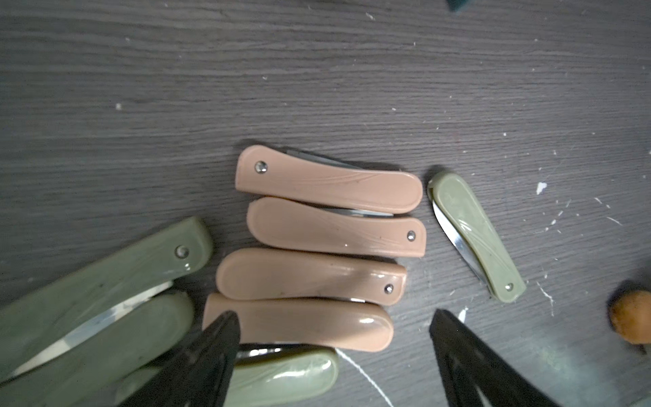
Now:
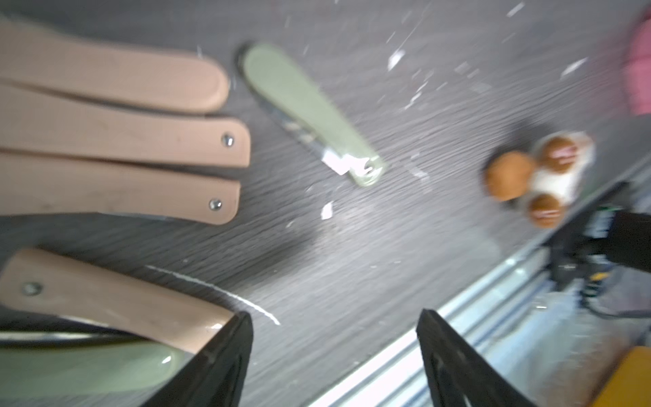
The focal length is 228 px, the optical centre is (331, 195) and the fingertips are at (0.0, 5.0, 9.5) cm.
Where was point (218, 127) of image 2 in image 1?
[406, 225]
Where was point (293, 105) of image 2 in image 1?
[460, 216]
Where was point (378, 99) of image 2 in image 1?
[522, 220]
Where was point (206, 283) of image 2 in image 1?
[356, 364]
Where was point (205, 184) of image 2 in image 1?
[386, 271]
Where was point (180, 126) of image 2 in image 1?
[382, 225]
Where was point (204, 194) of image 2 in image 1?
[384, 280]
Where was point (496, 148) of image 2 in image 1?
[623, 282]
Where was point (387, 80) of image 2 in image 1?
[533, 204]
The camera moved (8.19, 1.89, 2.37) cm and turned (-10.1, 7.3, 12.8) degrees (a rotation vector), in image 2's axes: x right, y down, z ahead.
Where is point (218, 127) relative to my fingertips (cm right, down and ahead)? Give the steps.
In image 1: (406, 225)
Lens distortion: small
With the camera's turn undone = (406, 225) rotated by (10.1, -7.3, -12.8) degrees = (375, 171)
Disparity in x = 375 - 218 = 157 px
Pixels from centre = 375 - 331 = 44 px
Depth = (focal length · move right - pixels from centre · move ahead) / disparity = (228 · 8.19 - 44 · 2.37) / 157 = (1867.32 - 104.28) / 157 = 1763.04 / 157 = 11.2 cm
Right of the camera ≈ -5.6 cm
Down from the camera ≈ -3.2 cm
Offset = (right, down, depth) - fingertips = (-5.6, -3.2, 11.2) - (0.0, 5.0, 9.5) = (-5.6, -8.2, 1.7) cm
Between the fingers? no
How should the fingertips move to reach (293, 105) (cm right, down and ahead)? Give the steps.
In image 1: (460, 216)
Lens distortion: small
With the camera's turn undone = (460, 216) rotated by (10.1, -7.3, -12.8) degrees = (422, 151)
Disparity in x = 422 - 293 = 129 px
Pixels from centre = 422 - 331 = 91 px
Depth = (focal length · move right - pixels from centre · move ahead) / disparity = (228 · 8.19 - 91 · 2.37) / 129 = (1867.32 - 215.67) / 129 = 1651.65 / 129 = 12.8 cm
Right of the camera ≈ -2.1 cm
Down from the camera ≈ -4.8 cm
Offset = (right, down, depth) - fingertips = (-2.1, -4.8, 12.8) - (0.0, 5.0, 9.5) = (-2.1, -9.8, 3.3) cm
Between the fingers? no
